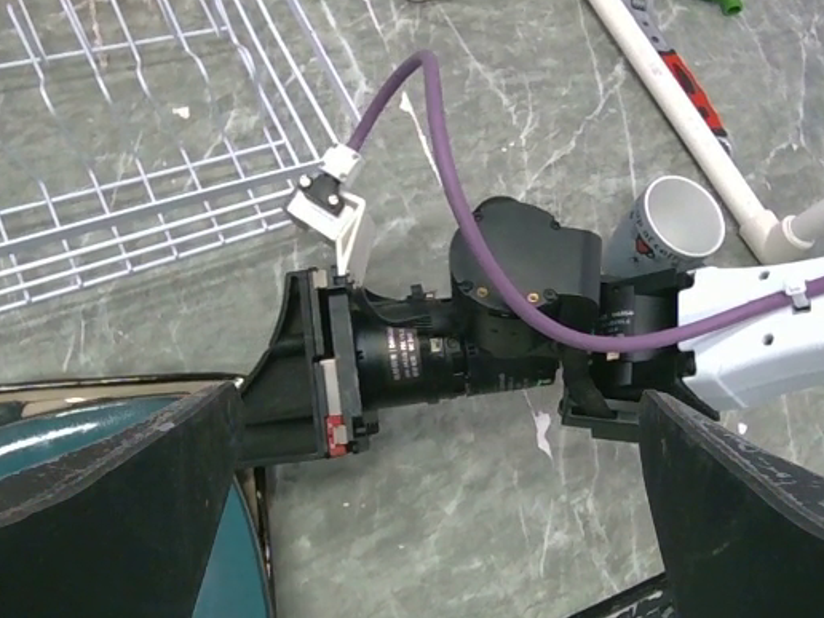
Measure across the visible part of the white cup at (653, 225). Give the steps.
True size ~ 8.1 cm
Endpoints: (615, 230), (722, 218)
Size in the image = sqrt((722 - 615)**2 + (230 - 218)**2) = 108 px
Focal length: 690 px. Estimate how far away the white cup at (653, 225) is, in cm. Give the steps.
Distance from the camera = focal length * true size / size in the image = 690 * 8.1 / 108 = 51.8 cm
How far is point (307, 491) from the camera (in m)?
0.44
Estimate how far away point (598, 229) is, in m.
0.59
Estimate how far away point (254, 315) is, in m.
0.47
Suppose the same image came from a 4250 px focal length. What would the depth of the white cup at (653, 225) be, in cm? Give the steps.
Distance from the camera = focal length * true size / size in the image = 4250 * 8.1 / 108 = 318.8 cm
